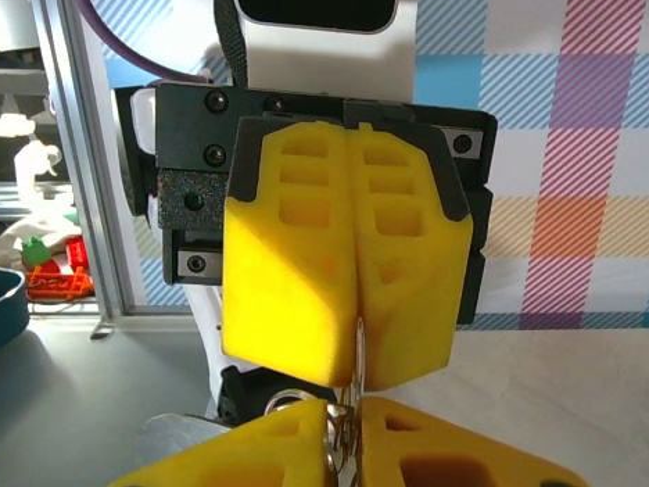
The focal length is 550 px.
How much distance lies between point (372, 242) and point (15, 383), point to point?
[a] 1623 mm
[b] 1035 mm
[c] 421 mm
[d] 660 mm
[d]
What's the 3D distance point (290, 181) to point (615, 371)?
[a] 1092 mm
[b] 634 mm
[b]
From where the camera stands, is point (15, 383) or point (372, 242) closer?
[a] point (15, 383)
[b] point (372, 242)
[b]
Tell me how far it is between point (484, 81) and point (253, 153).
[a] 566 mm
[b] 1115 mm
[a]
Which is at less depth: point (615, 371) or point (361, 369)?
[a] point (615, 371)
[b] point (361, 369)
[b]
Estimate how far from the lens point (484, 81) is.
[a] 2265 mm
[b] 619 mm
[c] 1184 mm
[b]
